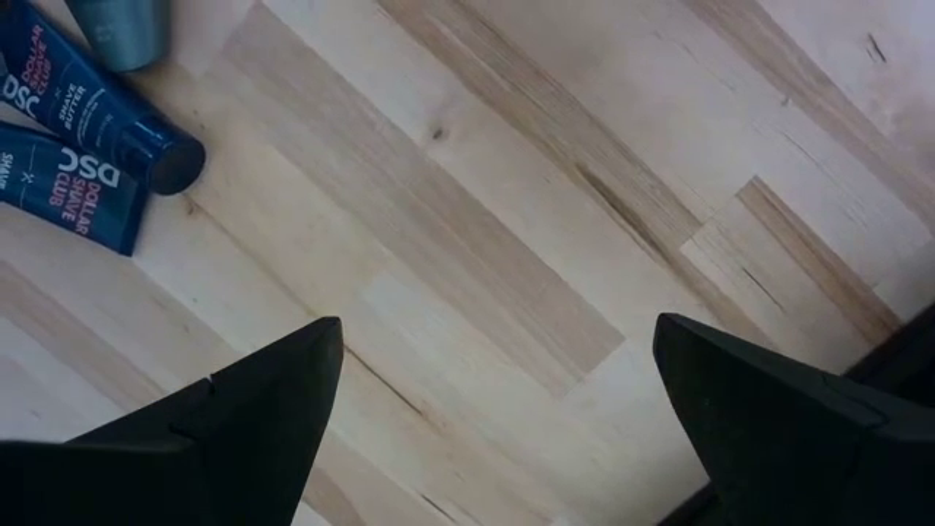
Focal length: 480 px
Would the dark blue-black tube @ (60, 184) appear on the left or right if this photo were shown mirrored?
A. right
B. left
A.
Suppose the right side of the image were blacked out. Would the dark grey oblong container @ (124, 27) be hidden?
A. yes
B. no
B.
